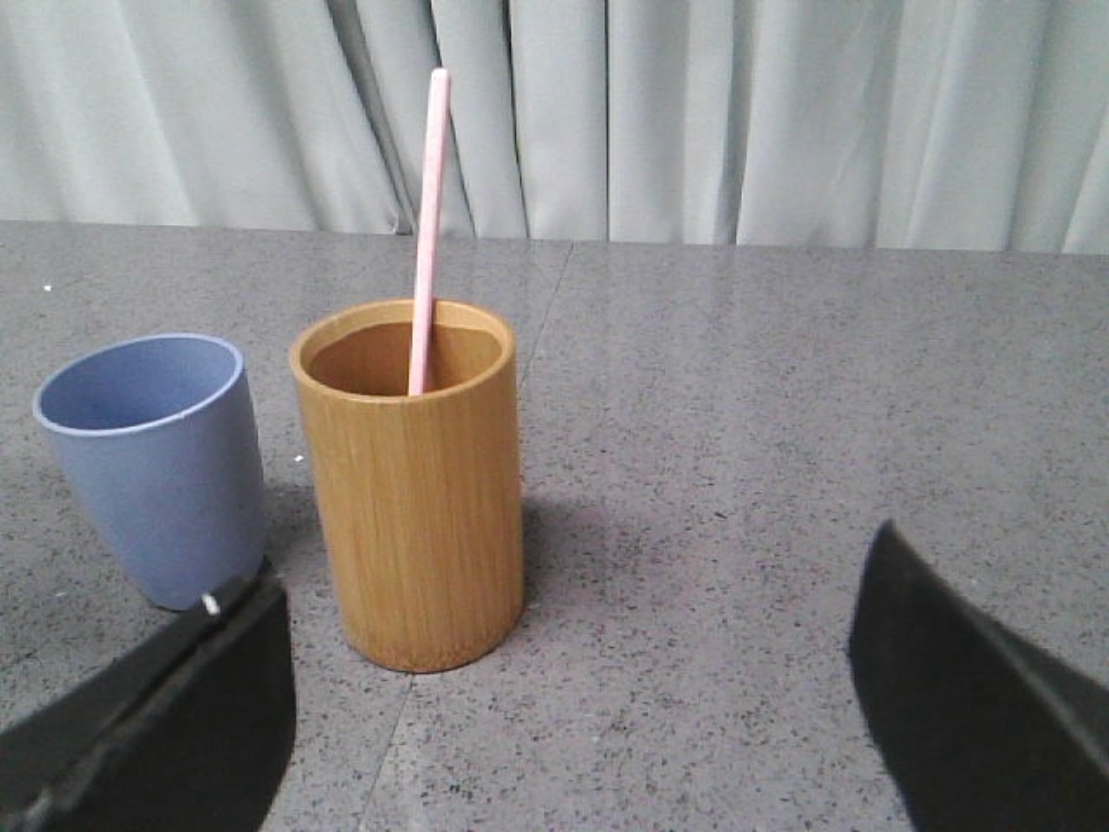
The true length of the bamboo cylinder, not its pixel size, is 0.149 m.
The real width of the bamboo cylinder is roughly 0.075 m.
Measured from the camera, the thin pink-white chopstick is 0.333 m away.
